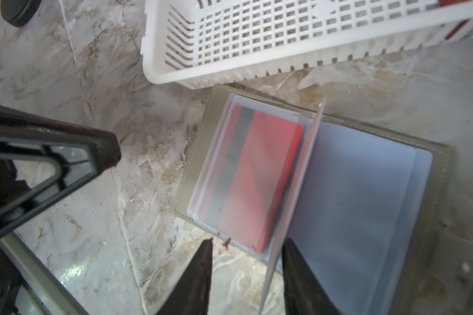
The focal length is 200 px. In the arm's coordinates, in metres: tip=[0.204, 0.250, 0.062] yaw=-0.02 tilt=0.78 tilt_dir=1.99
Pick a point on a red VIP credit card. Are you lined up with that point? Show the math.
Red VIP credit card: at (242, 198)
Going straight down, the gripper lands at: (271, 233)
Error right in the image ≈ -0.020 m
Error up in the image ≈ 0.021 m
Image right, in the arm's axes = (cos(yaw), sin(yaw)) = (cos(-0.02), sin(-0.02)) = (1.000, -0.020)
Image up, in the arm's axes = (-sin(yaw), cos(yaw)) = (0.020, 1.000)
Move = error right × image right + error up × image up = -0.020 × (1.000, -0.020) + 0.021 × (0.020, 1.000) = (-0.020, 0.021) m
New position = tip + move = (0.204, 0.250) + (-0.020, 0.021) = (0.184, 0.271) m
Length of the move = √((-0.020)² + 0.021²) = 0.029 m
Lined up (within 0.02 m)? 0.029 ≥ 0.02, so no
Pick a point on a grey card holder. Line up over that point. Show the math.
Grey card holder: at (363, 232)
Going straight down, the gripper lands at: (271, 233)
Error right in the image ≈ 0.055 m
Error up in the image ≈ 0.004 m
Image right, in the arm's axes = (cos(yaw), sin(yaw)) = (cos(-0.02), sin(-0.02)) = (1.000, -0.020)
Image up, in the arm's axes = (-sin(yaw), cos(yaw)) = (0.020, 1.000)
Move = error right × image right + error up × image up = 0.055 × (1.000, -0.020) + 0.004 × (0.020, 1.000) = (0.055, 0.003) m
New position = tip + move = (0.204, 0.250) + (0.055, 0.003) = (0.259, 0.253) m
Length of the move = √(0.055² + 0.003²) = 0.055 m
Lined up to begin with (within 0.02 m)? 0.055 ≥ 0.02, so no
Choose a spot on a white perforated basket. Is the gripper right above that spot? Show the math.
White perforated basket: at (242, 20)
Going straight down, the gripper lands at: (271, 233)
Error right in the image ≈ -0.023 m
Error up in the image ≈ 0.162 m
Image right, in the arm's axes = (cos(yaw), sin(yaw)) = (cos(-0.02), sin(-0.02)) = (1.000, -0.020)
Image up, in the arm's axes = (-sin(yaw), cos(yaw)) = (0.020, 1.000)
Move = error right × image right + error up × image up = -0.023 × (1.000, -0.020) + 0.162 × (0.020, 1.000) = (-0.020, 0.162) m
New position = tip + move = (0.204, 0.250) + (-0.020, 0.162) = (0.184, 0.412) m
Length of the move = √((-0.020)² + 0.162²) = 0.163 m
Lined up (within 0.02 m)? 0.163 ≥ 0.02, so no
